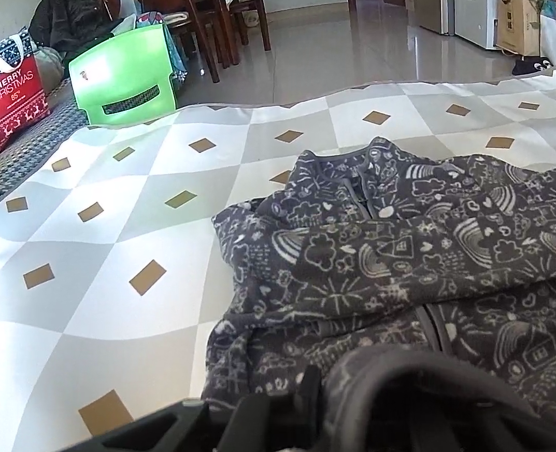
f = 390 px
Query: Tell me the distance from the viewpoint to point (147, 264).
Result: 47.4 centimetres
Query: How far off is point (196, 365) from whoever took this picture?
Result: 32.7 centimetres
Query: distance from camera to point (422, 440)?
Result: 6.8 centimetres
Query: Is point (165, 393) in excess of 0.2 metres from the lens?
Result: Yes
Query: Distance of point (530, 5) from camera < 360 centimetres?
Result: Yes
